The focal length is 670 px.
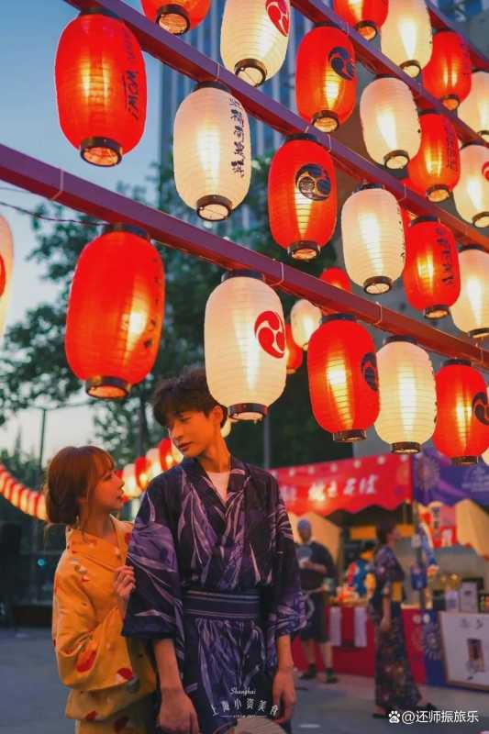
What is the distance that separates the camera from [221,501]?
2447 millimetres

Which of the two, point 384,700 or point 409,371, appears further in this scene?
point 384,700

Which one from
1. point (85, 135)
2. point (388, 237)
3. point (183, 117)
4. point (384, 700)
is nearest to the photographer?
point (85, 135)

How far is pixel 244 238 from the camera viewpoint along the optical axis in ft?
80.1

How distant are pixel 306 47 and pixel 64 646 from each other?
5.11 meters

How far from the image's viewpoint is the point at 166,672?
7.07 feet

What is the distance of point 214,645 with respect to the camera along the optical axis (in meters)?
2.26

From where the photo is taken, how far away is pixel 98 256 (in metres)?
3.28

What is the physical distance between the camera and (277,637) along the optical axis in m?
2.43

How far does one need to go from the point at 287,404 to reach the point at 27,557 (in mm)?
10062

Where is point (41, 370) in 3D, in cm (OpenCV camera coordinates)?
(-632, 10, 2103)

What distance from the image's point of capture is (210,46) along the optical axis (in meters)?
65.7

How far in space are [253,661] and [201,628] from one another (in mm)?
234

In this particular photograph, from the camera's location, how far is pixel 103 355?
3123 millimetres

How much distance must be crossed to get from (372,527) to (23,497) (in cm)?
868

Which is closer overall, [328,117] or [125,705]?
[125,705]

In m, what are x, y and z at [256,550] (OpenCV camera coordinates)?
(0.04, 0.66, 2.43)

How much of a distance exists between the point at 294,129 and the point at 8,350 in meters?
18.0

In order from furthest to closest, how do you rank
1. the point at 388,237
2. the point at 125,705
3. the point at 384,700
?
the point at 384,700, the point at 388,237, the point at 125,705

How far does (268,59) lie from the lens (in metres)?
5.00

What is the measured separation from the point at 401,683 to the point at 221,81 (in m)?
5.74

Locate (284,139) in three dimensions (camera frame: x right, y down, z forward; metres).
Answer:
(0.32, -1.79, 5.31)

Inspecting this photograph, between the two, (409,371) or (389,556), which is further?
(389,556)
